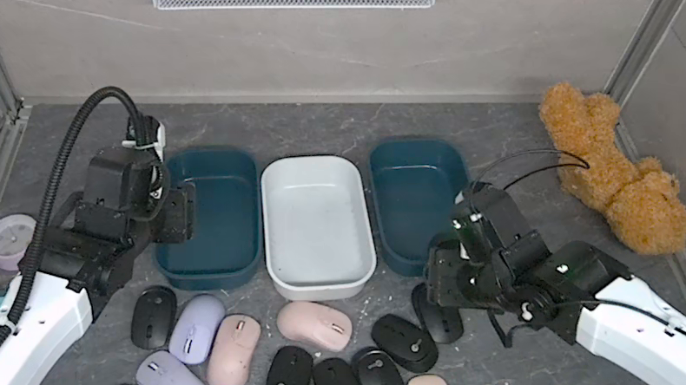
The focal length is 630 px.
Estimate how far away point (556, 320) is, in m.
0.563
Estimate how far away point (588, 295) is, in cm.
54.1
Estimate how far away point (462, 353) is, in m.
0.913
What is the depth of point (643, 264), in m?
0.997
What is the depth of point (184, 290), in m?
0.972
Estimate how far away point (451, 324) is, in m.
0.926
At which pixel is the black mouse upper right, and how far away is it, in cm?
(403, 345), 89.9 cm
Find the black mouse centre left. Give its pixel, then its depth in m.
(289, 371), 0.871 m
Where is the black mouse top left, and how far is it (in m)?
(154, 315), 0.922 m
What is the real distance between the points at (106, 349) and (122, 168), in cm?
43.9
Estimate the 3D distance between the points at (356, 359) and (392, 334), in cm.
6.6
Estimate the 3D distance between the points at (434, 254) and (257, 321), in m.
0.311
